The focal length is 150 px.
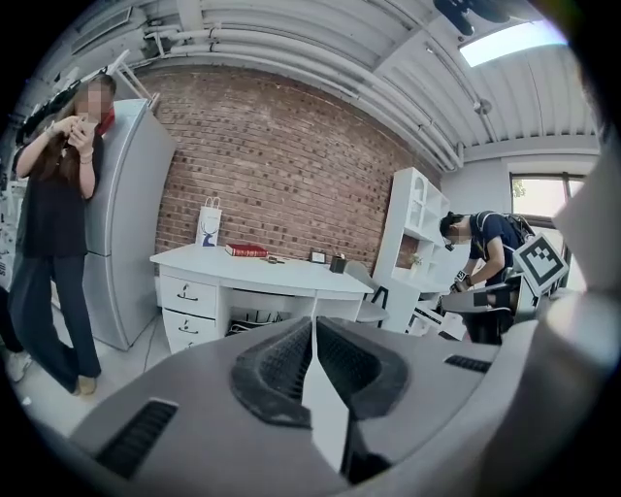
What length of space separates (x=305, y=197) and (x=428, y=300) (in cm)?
150.7

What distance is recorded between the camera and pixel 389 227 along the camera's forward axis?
1.412 metres

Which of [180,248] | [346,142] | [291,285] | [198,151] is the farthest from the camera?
[346,142]

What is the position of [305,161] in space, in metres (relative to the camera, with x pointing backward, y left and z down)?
(-1.168, 0.043, -0.744)

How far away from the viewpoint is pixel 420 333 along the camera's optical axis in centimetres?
103.9

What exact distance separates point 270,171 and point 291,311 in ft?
3.860

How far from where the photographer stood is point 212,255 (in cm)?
77.1

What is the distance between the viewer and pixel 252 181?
41.98 inches

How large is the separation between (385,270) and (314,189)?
1.037m

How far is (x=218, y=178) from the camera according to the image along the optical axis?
0.979 metres

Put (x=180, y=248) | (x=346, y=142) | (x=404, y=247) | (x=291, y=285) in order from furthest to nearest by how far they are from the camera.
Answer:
1. (x=404, y=247)
2. (x=346, y=142)
3. (x=180, y=248)
4. (x=291, y=285)

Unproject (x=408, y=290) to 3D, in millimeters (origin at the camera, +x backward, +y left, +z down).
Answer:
(-1076, -835, 370)

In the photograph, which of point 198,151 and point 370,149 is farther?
point 370,149

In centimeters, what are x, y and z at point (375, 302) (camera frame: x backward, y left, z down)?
(-139.4, -67.3, 57.5)

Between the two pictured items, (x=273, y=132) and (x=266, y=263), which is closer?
(x=266, y=263)

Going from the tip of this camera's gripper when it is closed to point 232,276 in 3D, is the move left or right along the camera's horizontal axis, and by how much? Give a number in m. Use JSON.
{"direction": "left", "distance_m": 0.344}

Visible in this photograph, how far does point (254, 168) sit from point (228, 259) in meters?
0.755

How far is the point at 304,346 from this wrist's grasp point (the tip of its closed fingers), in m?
0.028

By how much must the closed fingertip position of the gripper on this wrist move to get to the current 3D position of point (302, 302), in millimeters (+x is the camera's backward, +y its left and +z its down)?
(-850, 61, 324)

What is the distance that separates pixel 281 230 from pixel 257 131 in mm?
878

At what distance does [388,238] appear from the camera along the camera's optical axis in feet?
4.599

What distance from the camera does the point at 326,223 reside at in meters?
1.318

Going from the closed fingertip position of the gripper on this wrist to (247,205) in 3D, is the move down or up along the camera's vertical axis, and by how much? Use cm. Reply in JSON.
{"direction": "up", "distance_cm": 38.5}

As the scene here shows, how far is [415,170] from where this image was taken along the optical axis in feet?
3.931

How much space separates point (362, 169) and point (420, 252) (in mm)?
1260

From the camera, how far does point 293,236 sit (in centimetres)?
124.1
